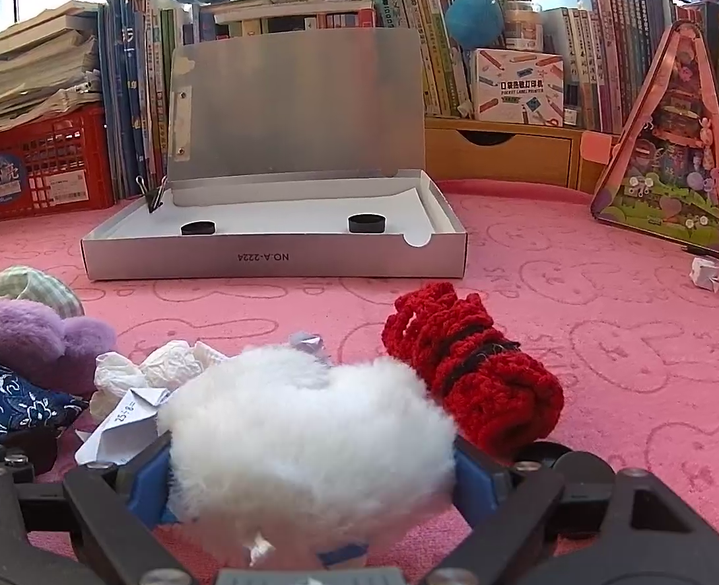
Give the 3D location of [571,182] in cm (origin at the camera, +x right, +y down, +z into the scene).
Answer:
(28.0, -14.6, 59.6)

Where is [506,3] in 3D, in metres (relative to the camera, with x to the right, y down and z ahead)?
(0.200, -0.378, 0.545)

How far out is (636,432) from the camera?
0.202 metres

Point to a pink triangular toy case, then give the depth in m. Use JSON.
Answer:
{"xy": [673, 164], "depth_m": 0.448}

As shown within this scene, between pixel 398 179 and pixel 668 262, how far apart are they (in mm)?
304

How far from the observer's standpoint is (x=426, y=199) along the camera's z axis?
1.628 feet

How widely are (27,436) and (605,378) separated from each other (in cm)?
27.7

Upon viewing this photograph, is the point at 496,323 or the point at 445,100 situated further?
the point at 445,100

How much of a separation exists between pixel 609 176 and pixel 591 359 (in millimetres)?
309

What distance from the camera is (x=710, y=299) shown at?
0.336 metres

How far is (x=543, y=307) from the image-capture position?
318 millimetres

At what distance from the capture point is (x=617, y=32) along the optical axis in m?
0.544

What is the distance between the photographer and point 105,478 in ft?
0.284

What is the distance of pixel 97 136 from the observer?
21.79 inches

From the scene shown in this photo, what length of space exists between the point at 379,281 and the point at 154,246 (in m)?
0.168

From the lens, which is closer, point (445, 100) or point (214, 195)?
point (214, 195)

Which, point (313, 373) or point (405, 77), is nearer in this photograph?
point (313, 373)

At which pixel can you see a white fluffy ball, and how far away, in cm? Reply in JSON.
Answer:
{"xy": [309, 429], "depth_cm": 10.8}

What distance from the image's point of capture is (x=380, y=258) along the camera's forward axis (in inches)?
13.73
